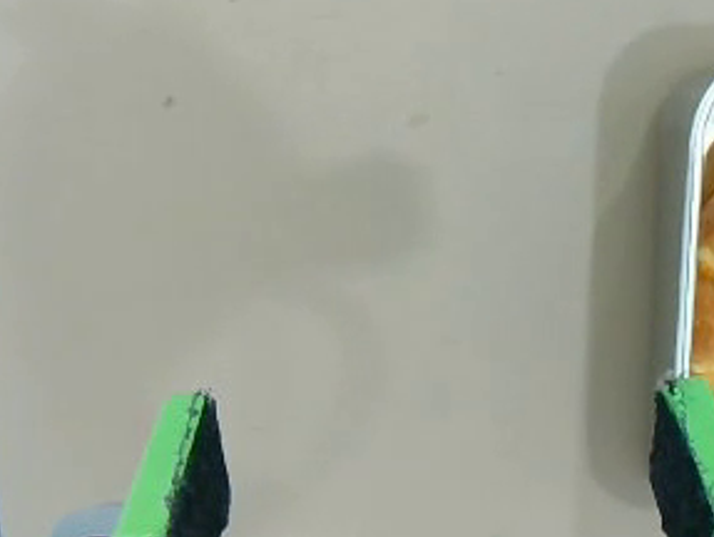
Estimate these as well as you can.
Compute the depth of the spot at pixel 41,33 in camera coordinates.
11.4 inches
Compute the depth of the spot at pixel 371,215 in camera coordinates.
12.0 inches
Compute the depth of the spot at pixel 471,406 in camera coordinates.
12.8 inches
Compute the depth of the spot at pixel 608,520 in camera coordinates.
13.4 inches
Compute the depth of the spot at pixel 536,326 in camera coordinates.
12.5 inches
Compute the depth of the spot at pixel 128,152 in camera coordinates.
11.8 inches
